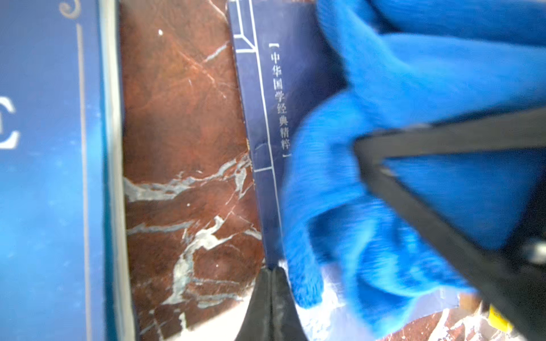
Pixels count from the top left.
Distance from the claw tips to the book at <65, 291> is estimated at 3.0 in.
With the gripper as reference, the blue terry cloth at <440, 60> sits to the right.
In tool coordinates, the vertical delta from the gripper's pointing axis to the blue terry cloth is 3.5 in up.
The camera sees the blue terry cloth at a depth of 2.6 in.
